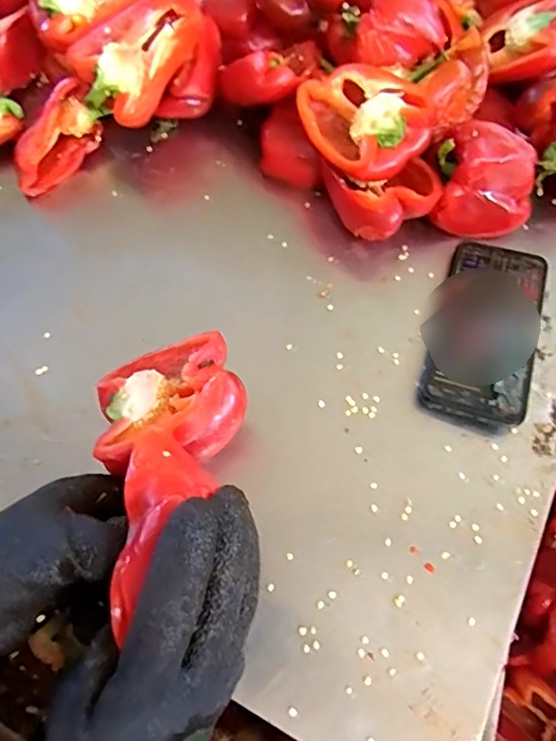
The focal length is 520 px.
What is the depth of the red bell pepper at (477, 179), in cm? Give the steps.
Opposite edges: (483, 120), (483, 239)
Physical size ≈ 10.5 cm
Size in pixels = 239 − 120 = 119 px
Depth = focal length × physical size ÷ size in pixels = 520 × 10.5 ÷ 119 = 45.9 cm
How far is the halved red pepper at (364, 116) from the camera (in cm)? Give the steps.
Opposite edges: (300, 119), (433, 119)
Physical size ≈ 11.5 cm
Size in pixels = 433 − 300 = 133 px
Depth = focal length × physical size ÷ size in pixels = 520 × 11.5 ÷ 133 = 45.0 cm
